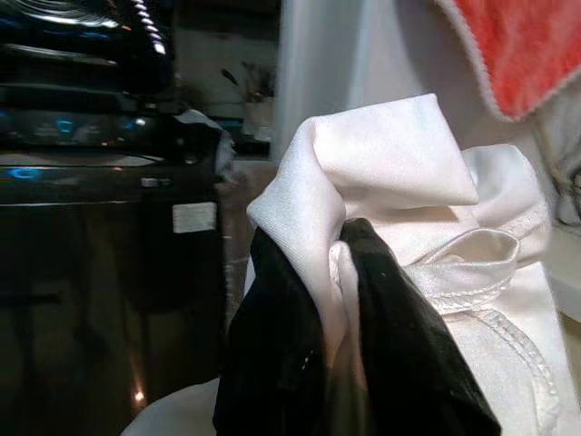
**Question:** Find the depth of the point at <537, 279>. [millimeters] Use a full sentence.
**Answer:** Looking through the camera, the point at <537, 279> is about 108 millimeters away.

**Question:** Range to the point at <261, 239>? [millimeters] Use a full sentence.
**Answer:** The camera is separated from the point at <261, 239> by 74 millimeters.

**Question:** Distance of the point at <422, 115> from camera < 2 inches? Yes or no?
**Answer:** no

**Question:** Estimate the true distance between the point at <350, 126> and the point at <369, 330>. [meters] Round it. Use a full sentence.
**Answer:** As the crow flies, the point at <350, 126> to the point at <369, 330> is 0.05 meters.

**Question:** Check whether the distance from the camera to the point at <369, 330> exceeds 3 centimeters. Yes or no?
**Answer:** yes

